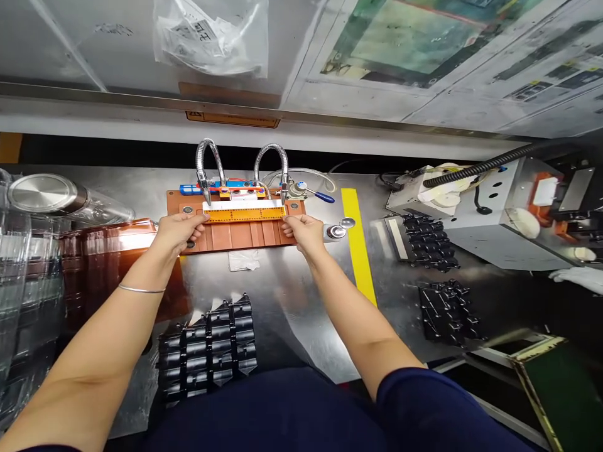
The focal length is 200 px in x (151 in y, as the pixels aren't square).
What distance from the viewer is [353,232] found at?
0.600 m

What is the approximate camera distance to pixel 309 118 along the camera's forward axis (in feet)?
1.070

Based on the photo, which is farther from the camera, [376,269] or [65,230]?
[376,269]

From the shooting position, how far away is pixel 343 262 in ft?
1.920

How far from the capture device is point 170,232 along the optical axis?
284mm

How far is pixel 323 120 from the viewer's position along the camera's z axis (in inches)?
13.21

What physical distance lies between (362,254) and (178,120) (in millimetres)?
581

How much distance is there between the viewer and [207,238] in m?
0.379

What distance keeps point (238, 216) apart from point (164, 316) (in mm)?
337

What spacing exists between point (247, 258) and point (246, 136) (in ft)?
1.094

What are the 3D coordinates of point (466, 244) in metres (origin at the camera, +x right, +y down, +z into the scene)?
(0.472, 0.069, 0.671)

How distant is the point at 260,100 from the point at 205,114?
0.309ft

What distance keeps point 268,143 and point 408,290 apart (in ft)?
2.172

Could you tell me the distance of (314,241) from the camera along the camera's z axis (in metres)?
0.369

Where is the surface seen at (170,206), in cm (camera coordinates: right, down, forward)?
(-29.7, -5.7, 40.5)

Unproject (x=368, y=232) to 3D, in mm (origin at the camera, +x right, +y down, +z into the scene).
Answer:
(194, 24, 629)

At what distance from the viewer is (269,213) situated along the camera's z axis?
1.328 ft

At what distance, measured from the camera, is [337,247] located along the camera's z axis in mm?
592

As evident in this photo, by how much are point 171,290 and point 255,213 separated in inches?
11.54
